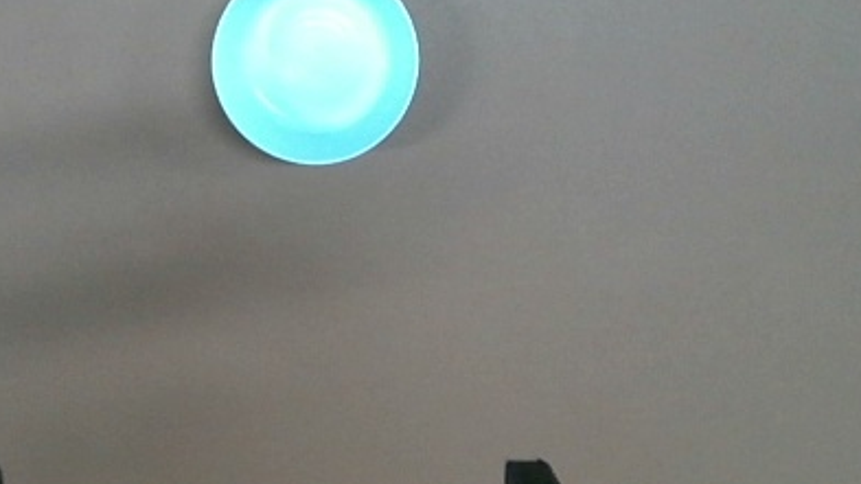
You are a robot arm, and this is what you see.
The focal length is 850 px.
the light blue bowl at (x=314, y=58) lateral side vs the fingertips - right
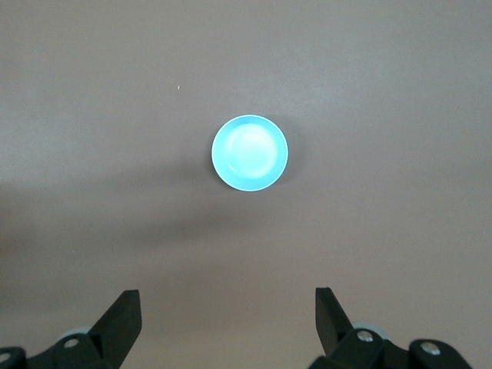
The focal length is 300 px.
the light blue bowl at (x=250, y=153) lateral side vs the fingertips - right
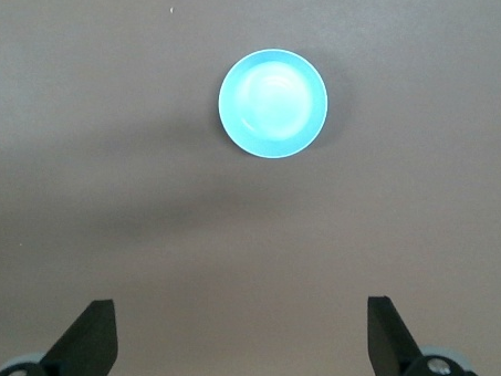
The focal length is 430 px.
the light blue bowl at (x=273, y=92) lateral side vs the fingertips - right
